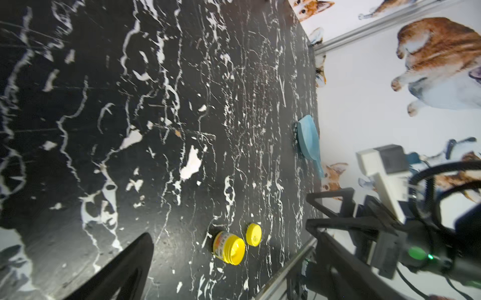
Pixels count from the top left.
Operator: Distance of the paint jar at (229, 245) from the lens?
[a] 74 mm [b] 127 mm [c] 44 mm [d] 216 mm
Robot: d
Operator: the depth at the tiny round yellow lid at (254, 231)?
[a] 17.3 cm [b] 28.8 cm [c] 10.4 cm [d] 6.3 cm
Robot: b
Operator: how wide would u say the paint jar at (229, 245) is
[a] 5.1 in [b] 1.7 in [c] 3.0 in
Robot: b
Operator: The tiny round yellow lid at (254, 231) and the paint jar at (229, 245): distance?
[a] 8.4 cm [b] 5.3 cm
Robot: a
